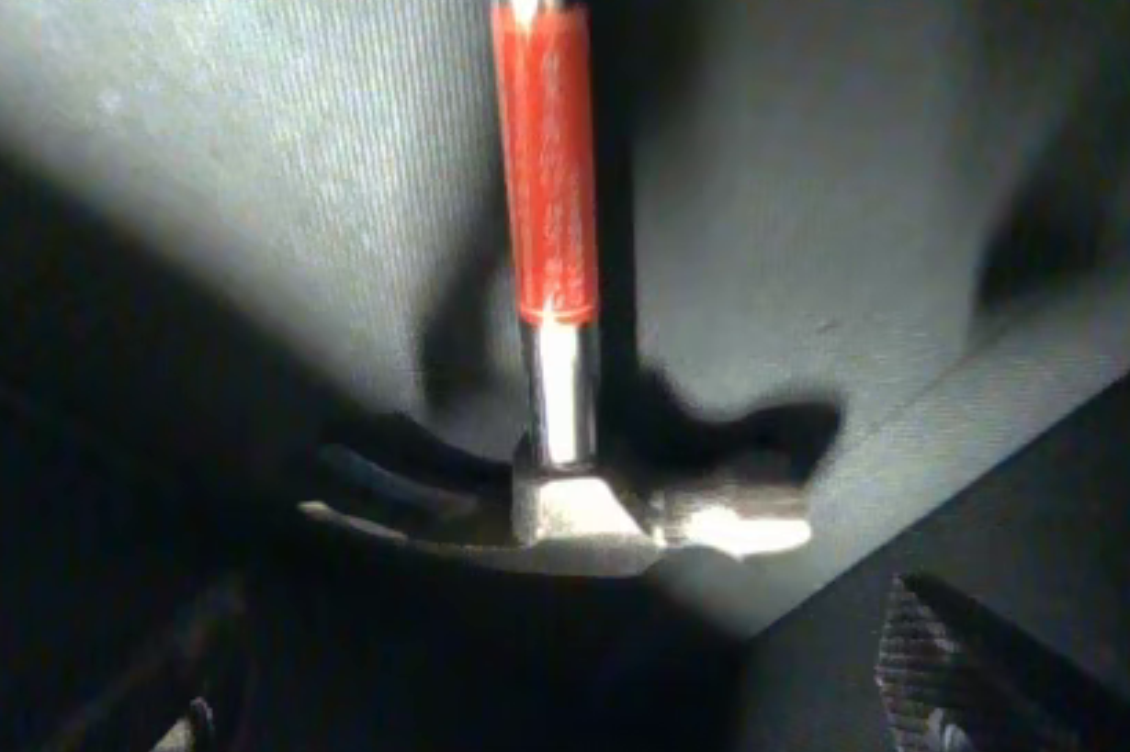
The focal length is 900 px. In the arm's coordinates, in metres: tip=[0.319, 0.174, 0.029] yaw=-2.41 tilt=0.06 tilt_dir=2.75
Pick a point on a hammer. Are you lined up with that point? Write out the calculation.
Hammer: pixel (566, 513)
Going straight down, the gripper lands at: (556, 475)
Gap right in the picture: about 0.001 m
Gap up in the picture: about -0.008 m
Picture right, in the arm's axes = (cos(yaw), sin(yaw)) = (cos(-2.41), sin(-2.41)) = (-0.744, -0.668)
Picture up, in the arm's axes = (-sin(yaw), cos(yaw)) = (0.668, -0.744)
Move = gap right * picture right + gap up * picture up = 0.001 * (-0.744, -0.668) + (-0.008) * (0.668, -0.744) = (-0.006, 0.005) m
Target = tip + move = (0.319, 0.174) + (-0.006, 0.005) = (0.313, 0.179) m
Length of the move = sqrt((-0.006)^2 + 0.005^2) = 0.008 m
Lined up (within 0.02 m)? 0.008 < 0.02, so yes
